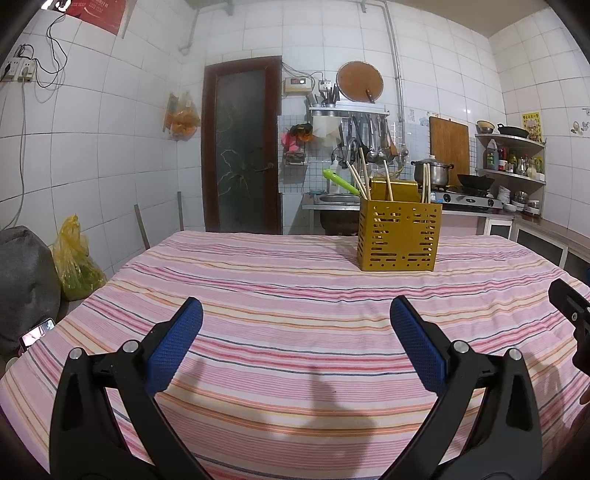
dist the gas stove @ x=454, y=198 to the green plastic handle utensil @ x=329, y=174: 1.159 m.
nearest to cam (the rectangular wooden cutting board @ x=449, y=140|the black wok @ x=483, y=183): The black wok.
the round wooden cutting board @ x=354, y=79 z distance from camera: 1.391 m.
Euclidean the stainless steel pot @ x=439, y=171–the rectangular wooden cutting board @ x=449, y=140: 0.615 m.
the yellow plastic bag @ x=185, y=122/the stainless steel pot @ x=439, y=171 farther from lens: The yellow plastic bag.
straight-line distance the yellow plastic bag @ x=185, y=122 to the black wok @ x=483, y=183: 2.250 m.
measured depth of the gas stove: 1.123 m.
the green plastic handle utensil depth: 0.405 m.
